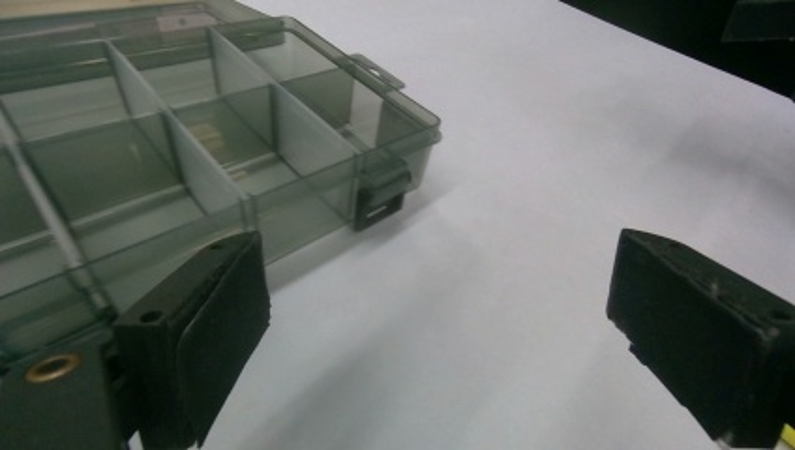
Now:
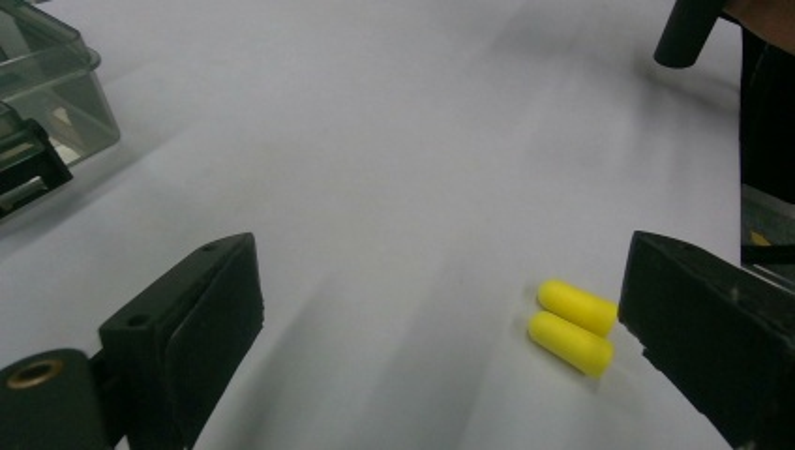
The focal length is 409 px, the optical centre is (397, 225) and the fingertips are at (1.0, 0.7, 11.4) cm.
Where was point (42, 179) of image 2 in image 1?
[387, 207]
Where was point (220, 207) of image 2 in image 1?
[489, 248]
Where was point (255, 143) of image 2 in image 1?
[507, 205]
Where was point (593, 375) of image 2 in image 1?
out of view
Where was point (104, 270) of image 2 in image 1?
[422, 277]
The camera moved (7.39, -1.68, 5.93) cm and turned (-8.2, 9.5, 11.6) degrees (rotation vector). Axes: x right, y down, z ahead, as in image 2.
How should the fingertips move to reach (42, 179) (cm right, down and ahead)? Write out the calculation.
Same point in image 1: (387, 207)
Lens distortion: small
Without the rotation = (387, 207) rotated by (8.2, -9.5, -11.6) degrees = (308, 156)
Shift in x = 308 - 42 = 266 px
Pixels from centre = 308 - 397 = -89 px
Depth = (focal length * move right - pixels from centre * move ahead) / shift = (409 * 7.39 - (-89) * 5.93) / 266 = (3022.51 - (-527.77)) / 266 = 3550.28 / 266 = 13.3 cm
Right of the camera ~ -11.7 cm
Down from the camera ~ -1.5 cm
Offset = (right, down, depth) - fingertips = (-11.7, -1.5, 13.3) - (1.0, 0.7, 11.4) = (-12.7, -2.2, 1.9) cm
Would the fingertips close on that exact spot? no
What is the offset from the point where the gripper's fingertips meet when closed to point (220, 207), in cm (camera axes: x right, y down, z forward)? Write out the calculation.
Same point in image 1: (489, 248)
Lens distortion: small
Without the rotation = (489, 248) rotated by (8.2, -9.5, -11.6) degrees = (417, 178)
Shift in x = 417 - 220 = 197 px
Pixels from centre = 417 - 397 = 20 px
Depth = (focal length * move right - pixels from centre * move ahead) / shift = (409 * 7.39 - 20 * 5.93) / 197 = (3022.51 - 118.6) / 197 = 2903.91 / 197 = 14.7 cm
Right of the camera = (x - centre x) * depth / focal length = (220 - 397) * 14.7 / 409 = -6.4 cm
Down from the camera = (y - centre y) * depth / focal length = (207 - 225) * 14.7 / 409 = -0.6 cm
Offset = (right, down, depth) - fingertips = (-6.4, -0.6, 14.7) - (1.0, 0.7, 11.4) = (-7.4, -1.3, 3.3) cm
Would the fingertips close on that exact spot? no
